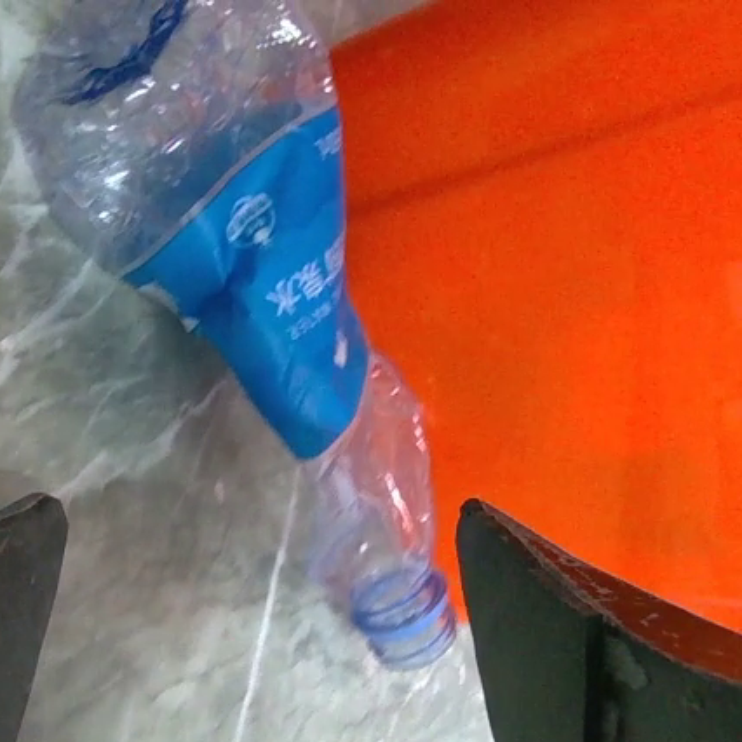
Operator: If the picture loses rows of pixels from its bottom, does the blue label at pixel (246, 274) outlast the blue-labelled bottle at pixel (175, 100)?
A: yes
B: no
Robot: B
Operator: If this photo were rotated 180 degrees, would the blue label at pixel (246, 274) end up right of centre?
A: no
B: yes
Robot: B
